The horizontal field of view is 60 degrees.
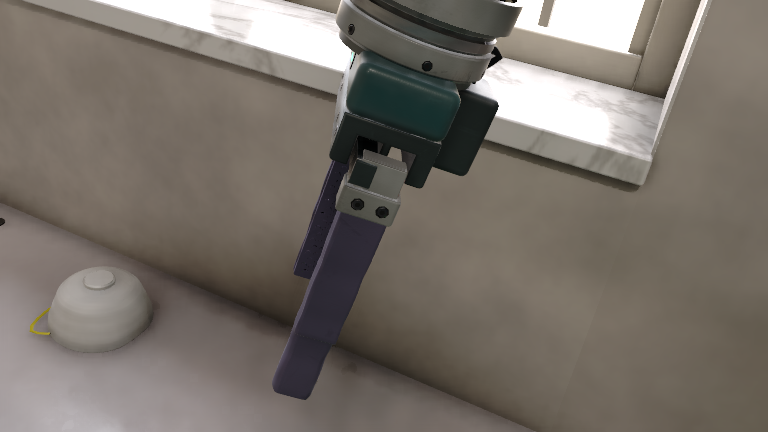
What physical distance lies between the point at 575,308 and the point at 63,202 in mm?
715

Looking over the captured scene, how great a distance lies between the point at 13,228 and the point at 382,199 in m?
0.894

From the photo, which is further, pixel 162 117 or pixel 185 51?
pixel 162 117

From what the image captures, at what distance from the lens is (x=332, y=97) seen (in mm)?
699

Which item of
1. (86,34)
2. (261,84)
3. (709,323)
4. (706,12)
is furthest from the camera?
(86,34)

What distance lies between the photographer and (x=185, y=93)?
77.9cm

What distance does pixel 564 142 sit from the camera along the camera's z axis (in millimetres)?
604

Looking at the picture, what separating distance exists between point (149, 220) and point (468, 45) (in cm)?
73.6

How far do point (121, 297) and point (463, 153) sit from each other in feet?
2.028

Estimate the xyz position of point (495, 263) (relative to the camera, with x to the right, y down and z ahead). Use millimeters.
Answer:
(116, 50, 697)

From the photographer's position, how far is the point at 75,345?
0.764 meters

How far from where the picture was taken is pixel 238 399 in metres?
0.739

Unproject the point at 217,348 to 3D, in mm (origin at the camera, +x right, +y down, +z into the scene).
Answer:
(-201, 160, 805)

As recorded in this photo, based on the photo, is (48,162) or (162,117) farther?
(48,162)

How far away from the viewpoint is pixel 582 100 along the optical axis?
0.701 meters

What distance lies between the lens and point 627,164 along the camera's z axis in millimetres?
588

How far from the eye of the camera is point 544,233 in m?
0.660

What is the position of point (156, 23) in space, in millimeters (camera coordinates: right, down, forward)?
(-253, -214, 741)

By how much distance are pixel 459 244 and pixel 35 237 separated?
624mm

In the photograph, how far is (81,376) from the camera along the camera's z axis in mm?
735

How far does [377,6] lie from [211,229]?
654 mm

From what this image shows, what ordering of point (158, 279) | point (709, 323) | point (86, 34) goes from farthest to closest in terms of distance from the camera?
point (158, 279) → point (86, 34) → point (709, 323)

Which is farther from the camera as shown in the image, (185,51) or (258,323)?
(258,323)
